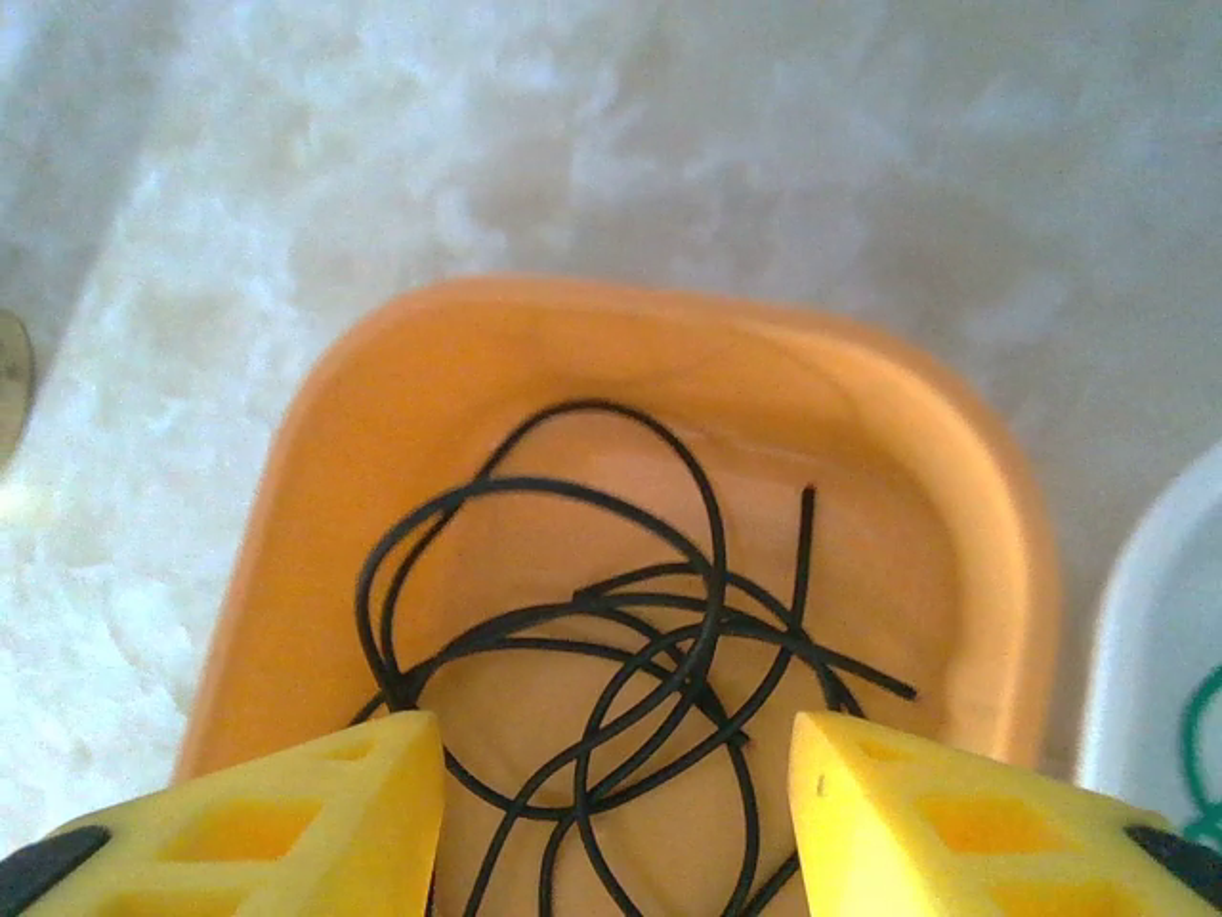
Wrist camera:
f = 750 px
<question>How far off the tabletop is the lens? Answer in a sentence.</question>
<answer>The camera is 199mm above the tabletop.</answer>
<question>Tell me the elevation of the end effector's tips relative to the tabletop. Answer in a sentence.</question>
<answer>The fingertips are 107mm off the tabletop.</answer>
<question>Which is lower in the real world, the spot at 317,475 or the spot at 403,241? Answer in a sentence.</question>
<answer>The one that's lower is the spot at 403,241.</answer>
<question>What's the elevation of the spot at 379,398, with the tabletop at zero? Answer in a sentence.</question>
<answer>The spot at 379,398 is 52mm above the tabletop.</answer>
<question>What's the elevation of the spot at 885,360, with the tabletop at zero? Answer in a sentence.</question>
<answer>The spot at 885,360 is 66mm above the tabletop.</answer>
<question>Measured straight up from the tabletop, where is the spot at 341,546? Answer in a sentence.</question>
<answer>Measured up from the tabletop, the spot at 341,546 is at 43mm.</answer>
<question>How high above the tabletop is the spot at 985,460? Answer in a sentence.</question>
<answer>Relative to the tabletop, the height of the spot at 985,460 is 65mm.</answer>
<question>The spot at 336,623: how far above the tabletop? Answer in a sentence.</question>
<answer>The spot at 336,623 is 37mm above the tabletop.</answer>
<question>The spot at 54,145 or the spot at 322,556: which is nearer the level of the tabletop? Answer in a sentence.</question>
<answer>Of the spot at 54,145 and the spot at 322,556, the spot at 54,145 is lower.</answer>
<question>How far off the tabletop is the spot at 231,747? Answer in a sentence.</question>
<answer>Measured up from the tabletop, the spot at 231,747 is at 58mm.</answer>
